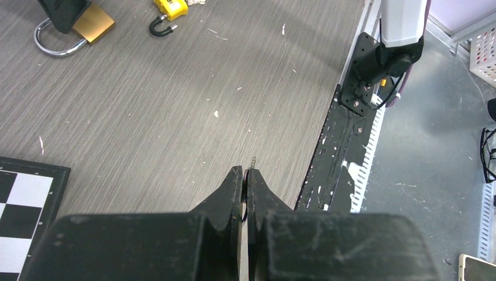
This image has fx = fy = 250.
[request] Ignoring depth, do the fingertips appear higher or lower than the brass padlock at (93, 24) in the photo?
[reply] lower
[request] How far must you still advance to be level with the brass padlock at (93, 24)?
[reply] 28.4 cm
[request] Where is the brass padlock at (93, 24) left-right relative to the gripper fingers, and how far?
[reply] 22.1 cm left
